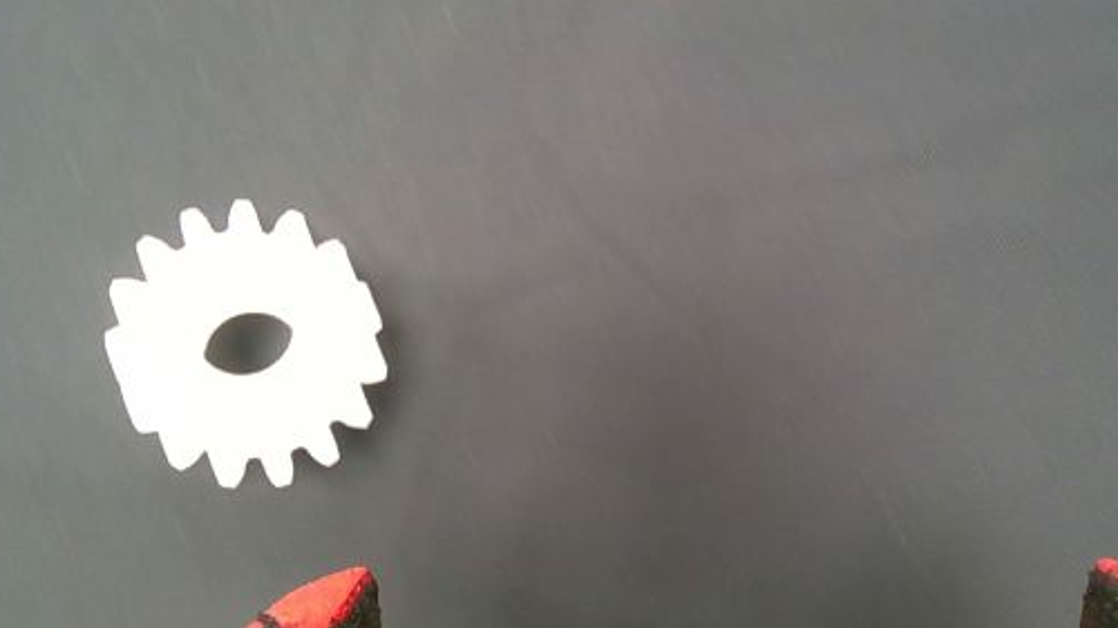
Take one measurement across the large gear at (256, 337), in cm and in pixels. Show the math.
Physical span ≈ 4.3 cm
Edge pixels: (123, 398), (366, 288)
Span in the image = √((366 - 123)² + (398 - 288)²) = 267 px
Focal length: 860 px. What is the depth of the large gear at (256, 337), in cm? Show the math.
Distance from the camera = focal length × physical span / span in the image = 860 × 4.3 / 267 = 13.9 cm
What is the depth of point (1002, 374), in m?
0.188
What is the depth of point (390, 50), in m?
0.164
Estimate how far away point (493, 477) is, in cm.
16.8
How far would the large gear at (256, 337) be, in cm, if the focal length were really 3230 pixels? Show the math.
Distance from the camera = focal length × physical span / span in the image = 3230 × 4.3 / 267 = 52.0 cm
